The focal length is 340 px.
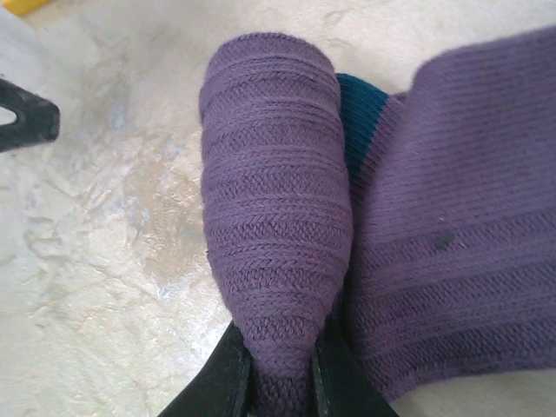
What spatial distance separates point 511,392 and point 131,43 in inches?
9.34

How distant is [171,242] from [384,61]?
0.11m

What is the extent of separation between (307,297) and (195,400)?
30 mm

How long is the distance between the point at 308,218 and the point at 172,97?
125 mm

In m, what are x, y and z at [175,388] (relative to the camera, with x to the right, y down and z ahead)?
(-0.036, 0.066, 0.122)

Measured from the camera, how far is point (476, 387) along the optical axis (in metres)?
0.08

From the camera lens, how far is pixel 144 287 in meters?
0.14

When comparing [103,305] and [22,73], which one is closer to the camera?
[103,305]

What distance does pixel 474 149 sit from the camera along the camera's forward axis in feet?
0.30

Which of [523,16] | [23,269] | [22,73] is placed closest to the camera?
[523,16]

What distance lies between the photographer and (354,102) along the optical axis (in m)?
0.11

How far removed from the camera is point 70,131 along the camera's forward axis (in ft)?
0.68

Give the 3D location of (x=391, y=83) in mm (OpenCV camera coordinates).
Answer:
(40, -43, 119)

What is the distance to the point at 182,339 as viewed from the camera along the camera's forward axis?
0.13 metres

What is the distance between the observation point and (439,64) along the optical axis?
0.09 metres

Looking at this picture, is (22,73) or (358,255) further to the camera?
(22,73)

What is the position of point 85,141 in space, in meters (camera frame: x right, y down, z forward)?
(-0.110, -0.038, 0.196)

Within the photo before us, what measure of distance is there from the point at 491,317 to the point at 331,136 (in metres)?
0.06

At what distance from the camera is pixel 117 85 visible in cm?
19.8

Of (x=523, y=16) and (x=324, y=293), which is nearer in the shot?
(x=324, y=293)

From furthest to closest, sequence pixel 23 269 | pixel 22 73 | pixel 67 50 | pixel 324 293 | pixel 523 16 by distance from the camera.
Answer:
pixel 22 73
pixel 67 50
pixel 23 269
pixel 523 16
pixel 324 293

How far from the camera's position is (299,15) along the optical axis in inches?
5.84

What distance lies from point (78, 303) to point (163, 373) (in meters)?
0.06
